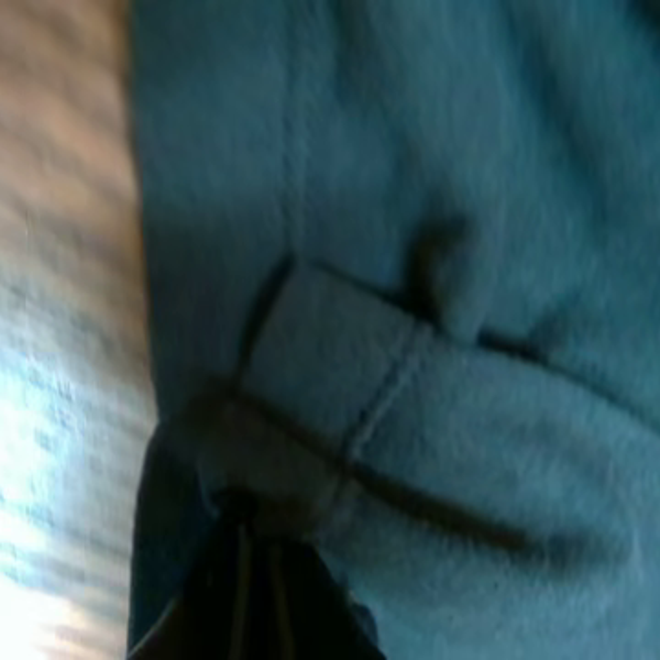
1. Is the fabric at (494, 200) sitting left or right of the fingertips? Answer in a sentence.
To center on the fabric at (494, 200), the arm must translate right.
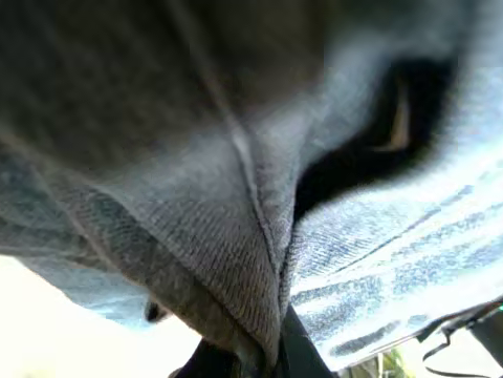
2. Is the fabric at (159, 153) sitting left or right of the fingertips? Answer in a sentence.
To center on the fabric at (159, 153), the arm must translate left.
